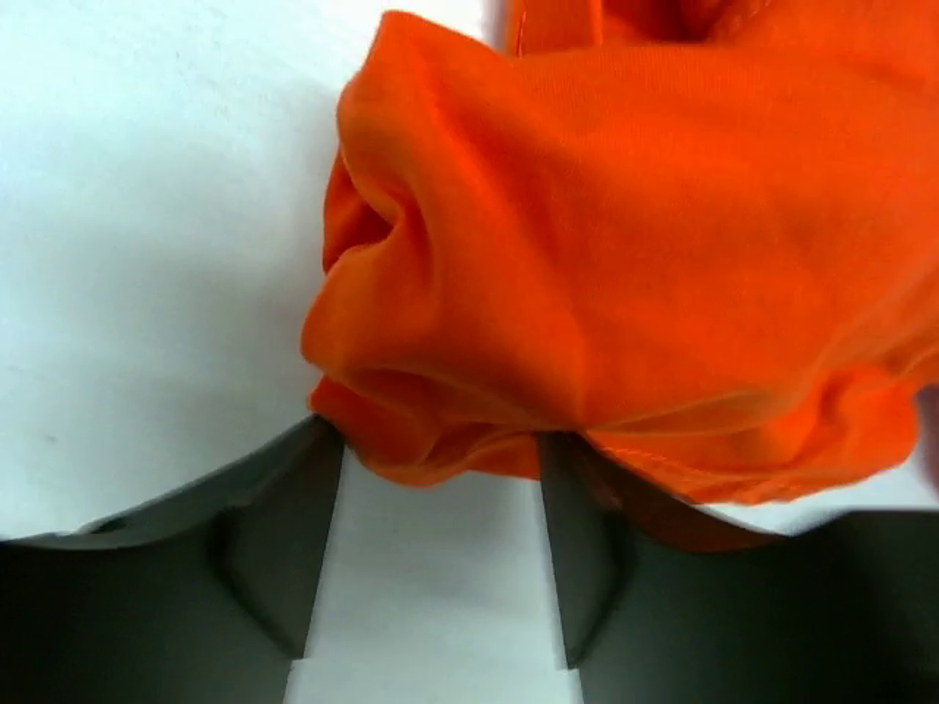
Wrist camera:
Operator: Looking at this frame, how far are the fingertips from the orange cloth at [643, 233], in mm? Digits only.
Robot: 70
